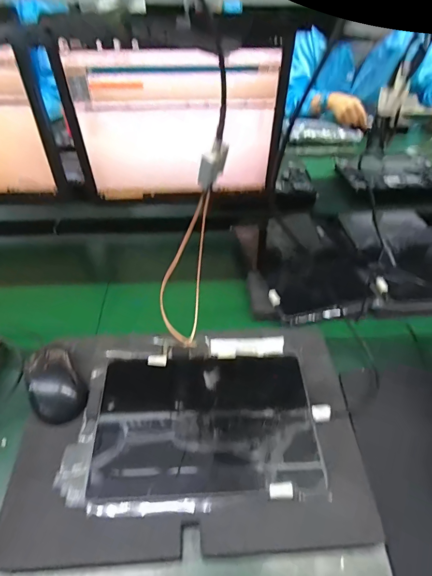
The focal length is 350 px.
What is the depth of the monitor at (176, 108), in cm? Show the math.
Opposite edges: (60, 61), (291, 61)
Real size ≈ 40.2 cm
Size in pixels = 291 − 60 = 231 px
Distance = focal length × real size / size in pixels = 350 × 40.2 / 231 = 60.9 cm
